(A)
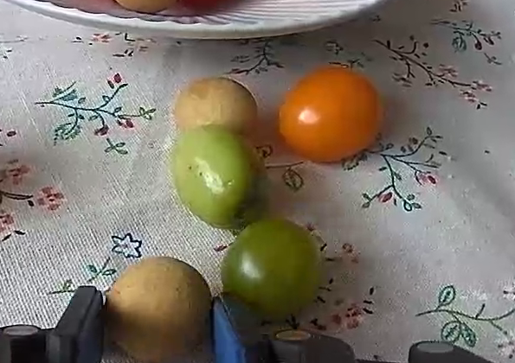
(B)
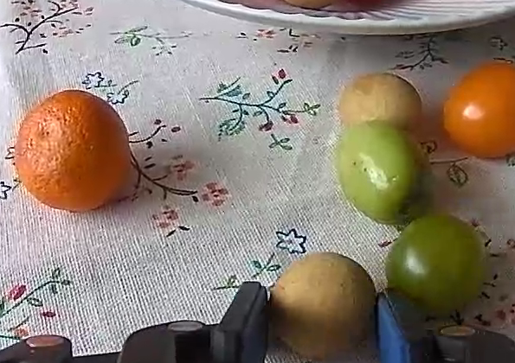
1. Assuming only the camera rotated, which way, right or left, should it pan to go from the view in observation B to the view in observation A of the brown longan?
right
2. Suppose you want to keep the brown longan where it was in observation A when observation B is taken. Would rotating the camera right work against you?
no
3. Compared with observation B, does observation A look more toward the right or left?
right
